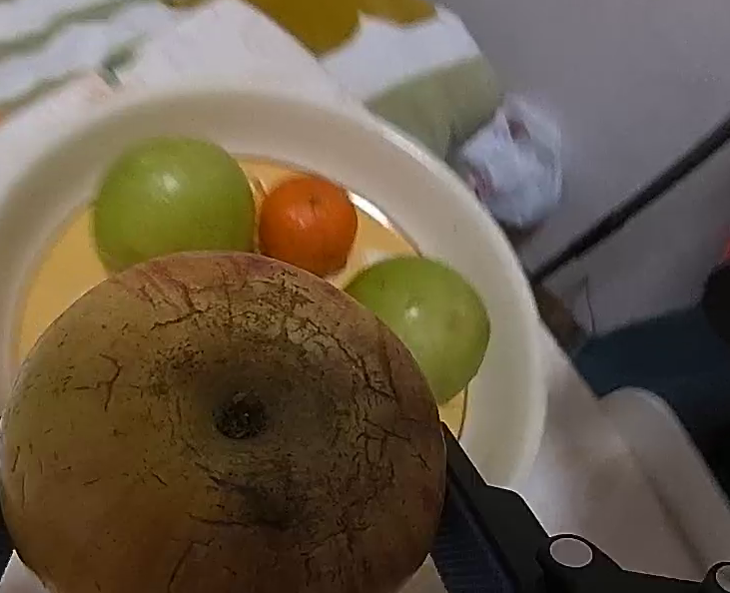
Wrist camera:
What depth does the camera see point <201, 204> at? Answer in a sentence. The depth of point <201, 204> is 17.7cm.
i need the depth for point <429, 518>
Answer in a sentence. In this image, the depth of point <429, 518> is roughly 8.7cm.
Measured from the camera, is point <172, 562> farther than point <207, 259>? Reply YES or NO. NO.
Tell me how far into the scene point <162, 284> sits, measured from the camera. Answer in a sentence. The estimated depth of point <162, 284> from the camera is 8.5cm.
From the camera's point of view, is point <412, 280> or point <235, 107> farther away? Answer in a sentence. Between point <235, 107> and point <412, 280>, the one lying at greater depth is point <235, 107>.
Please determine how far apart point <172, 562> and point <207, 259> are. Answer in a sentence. As the crow flies, point <172, 562> to point <207, 259> is 4.6cm.
